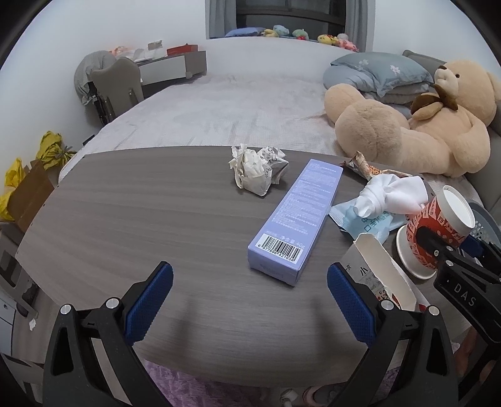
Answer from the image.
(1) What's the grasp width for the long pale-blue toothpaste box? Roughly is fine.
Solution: 4 centimeters
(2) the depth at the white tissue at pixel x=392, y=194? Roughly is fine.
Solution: 17 centimeters
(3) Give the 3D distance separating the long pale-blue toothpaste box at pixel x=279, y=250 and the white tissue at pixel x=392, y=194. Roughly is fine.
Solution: 14 centimeters
